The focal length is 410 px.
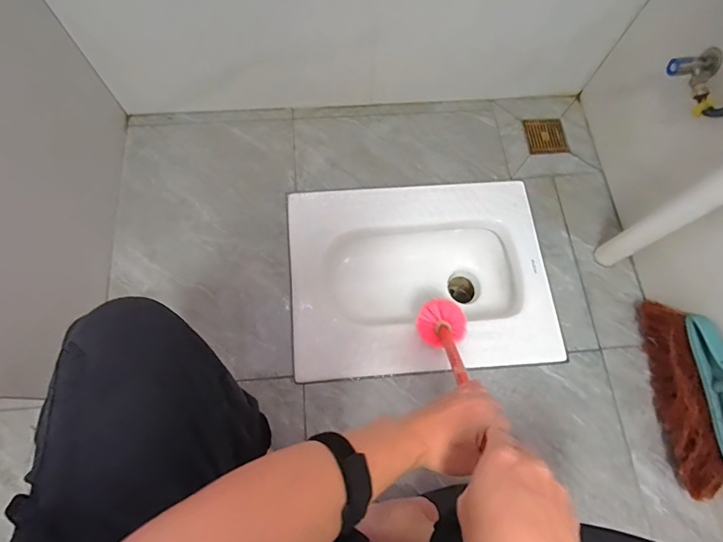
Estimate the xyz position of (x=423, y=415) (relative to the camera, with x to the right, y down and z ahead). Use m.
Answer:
(0.061, 0.142, 0.406)

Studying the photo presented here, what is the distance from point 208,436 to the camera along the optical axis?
392mm

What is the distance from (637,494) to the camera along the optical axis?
0.76 m

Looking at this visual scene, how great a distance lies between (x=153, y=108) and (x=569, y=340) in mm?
1083

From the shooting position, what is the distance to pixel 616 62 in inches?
35.33

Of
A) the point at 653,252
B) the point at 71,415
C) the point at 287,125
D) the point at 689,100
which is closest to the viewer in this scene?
the point at 71,415

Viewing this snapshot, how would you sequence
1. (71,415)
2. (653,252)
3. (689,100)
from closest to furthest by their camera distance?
(71,415) < (689,100) < (653,252)

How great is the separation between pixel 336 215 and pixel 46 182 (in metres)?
0.67

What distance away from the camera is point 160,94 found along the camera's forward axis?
0.98 metres

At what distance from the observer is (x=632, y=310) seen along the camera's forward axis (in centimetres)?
85.7

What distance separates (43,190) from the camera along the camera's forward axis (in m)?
0.95

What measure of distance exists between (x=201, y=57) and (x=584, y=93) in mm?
936

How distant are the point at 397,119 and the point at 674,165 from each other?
1.863 ft

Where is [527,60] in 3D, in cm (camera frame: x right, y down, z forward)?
(40.5, -51.2, 100.1)

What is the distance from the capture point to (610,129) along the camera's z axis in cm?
92.5

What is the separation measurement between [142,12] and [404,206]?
69.5 centimetres

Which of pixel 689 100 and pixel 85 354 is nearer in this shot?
pixel 85 354

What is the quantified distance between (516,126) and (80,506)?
41.86 inches

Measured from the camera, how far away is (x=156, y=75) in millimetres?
955

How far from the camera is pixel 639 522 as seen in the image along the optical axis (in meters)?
0.75

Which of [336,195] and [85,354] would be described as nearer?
[85,354]

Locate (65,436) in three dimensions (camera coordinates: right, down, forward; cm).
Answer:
(-25.2, 14.1, 35.0)

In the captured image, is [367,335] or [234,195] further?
[234,195]
